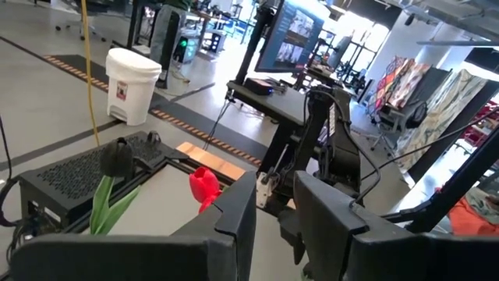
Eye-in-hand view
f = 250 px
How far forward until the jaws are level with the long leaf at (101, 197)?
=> 156mm
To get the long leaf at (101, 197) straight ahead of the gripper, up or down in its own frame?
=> down
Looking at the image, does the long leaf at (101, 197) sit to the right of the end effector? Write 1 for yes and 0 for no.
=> 0
